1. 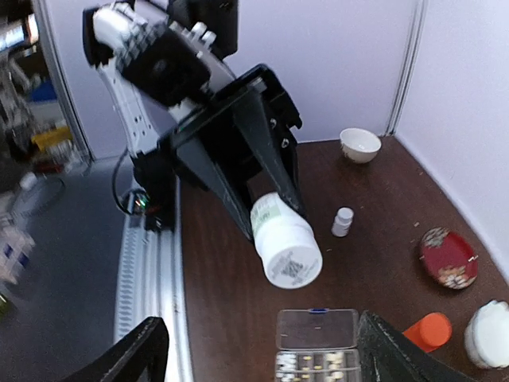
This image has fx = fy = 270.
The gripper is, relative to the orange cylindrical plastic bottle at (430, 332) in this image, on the left.
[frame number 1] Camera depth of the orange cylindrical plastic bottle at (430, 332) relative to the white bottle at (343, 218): closer.
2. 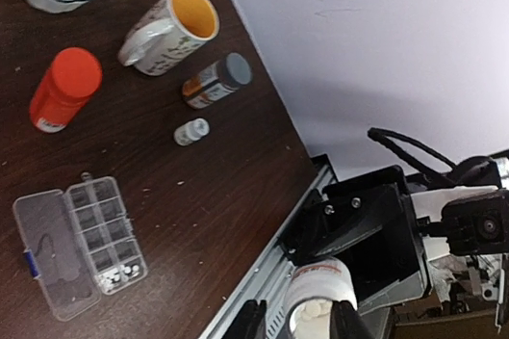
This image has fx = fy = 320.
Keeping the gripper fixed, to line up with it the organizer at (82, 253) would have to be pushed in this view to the right.
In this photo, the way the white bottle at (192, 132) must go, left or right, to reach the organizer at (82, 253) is left.
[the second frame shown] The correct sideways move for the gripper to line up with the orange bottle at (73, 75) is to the left.
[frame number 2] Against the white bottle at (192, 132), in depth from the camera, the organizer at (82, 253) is closer.
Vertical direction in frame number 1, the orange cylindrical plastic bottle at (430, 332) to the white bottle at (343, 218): up.
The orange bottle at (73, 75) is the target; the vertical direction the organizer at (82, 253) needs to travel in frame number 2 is up.
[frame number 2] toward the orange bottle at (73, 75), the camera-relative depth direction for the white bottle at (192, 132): closer
